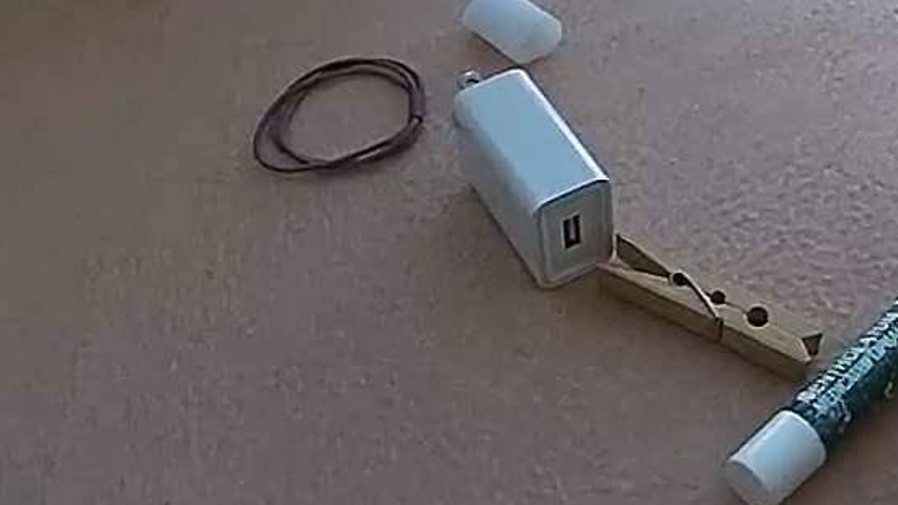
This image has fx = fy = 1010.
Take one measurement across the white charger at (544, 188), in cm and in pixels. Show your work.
True size ≈ 6.0 cm
Opposite edges: (471, 78), (597, 268)
Apparent size = sqrt((597 - 471)^2 + (268 - 78)^2) = 228 px
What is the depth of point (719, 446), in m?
0.225
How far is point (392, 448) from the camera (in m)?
0.248
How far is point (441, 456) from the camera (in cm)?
24.3
